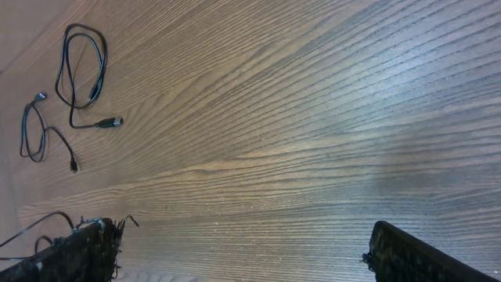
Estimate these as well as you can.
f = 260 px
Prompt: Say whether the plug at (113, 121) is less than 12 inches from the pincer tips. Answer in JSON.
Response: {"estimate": false}

